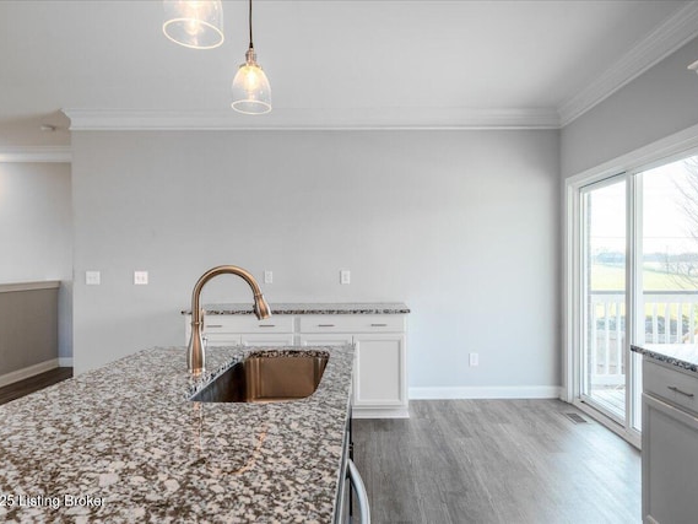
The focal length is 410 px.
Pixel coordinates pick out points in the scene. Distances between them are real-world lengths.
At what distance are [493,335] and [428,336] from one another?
61 centimetres

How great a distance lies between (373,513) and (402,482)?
0.33 metres

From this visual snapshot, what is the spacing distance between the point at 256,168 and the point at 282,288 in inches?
45.2

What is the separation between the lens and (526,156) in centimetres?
377

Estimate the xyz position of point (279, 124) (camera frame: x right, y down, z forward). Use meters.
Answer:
(-0.64, -1.27, 3.80)

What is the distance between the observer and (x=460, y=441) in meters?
2.86

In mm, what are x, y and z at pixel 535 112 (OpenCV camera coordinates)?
(1713, -1373, 3697)

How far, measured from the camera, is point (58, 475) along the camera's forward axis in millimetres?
716

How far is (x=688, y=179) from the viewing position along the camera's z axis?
239cm

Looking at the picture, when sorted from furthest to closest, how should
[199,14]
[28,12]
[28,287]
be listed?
[28,287]
[28,12]
[199,14]

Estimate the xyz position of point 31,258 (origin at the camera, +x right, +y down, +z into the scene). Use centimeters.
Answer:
(-399, -5, 526)

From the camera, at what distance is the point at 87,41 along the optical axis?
2.66 metres

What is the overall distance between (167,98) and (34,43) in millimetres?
961

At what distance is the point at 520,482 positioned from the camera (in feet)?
7.61

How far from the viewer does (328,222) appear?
12.6ft

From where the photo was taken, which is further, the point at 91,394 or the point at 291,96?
the point at 291,96

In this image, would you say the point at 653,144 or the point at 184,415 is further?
the point at 653,144

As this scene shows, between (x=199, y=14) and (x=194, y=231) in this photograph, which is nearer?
(x=199, y=14)

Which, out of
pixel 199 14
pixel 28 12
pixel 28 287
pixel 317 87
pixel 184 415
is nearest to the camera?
pixel 184 415

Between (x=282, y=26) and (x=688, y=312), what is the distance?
3.04m

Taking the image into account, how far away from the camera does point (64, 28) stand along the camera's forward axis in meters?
2.53

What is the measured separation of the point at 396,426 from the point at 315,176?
7.49 feet

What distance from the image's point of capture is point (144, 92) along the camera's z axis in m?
3.43
